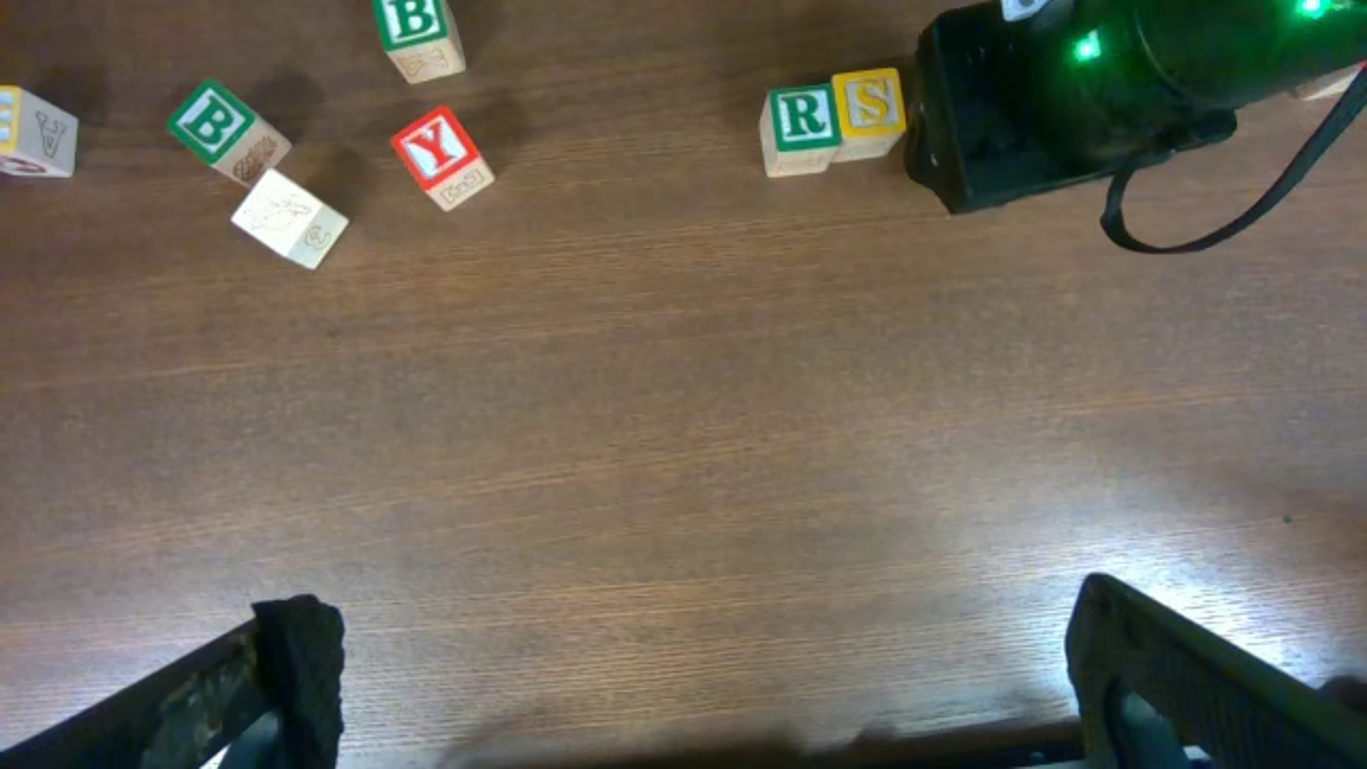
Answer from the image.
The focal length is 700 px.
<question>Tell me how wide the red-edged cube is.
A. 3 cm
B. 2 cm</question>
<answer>A.</answer>
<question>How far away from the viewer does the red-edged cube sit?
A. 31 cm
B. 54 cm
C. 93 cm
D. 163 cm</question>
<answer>A.</answer>
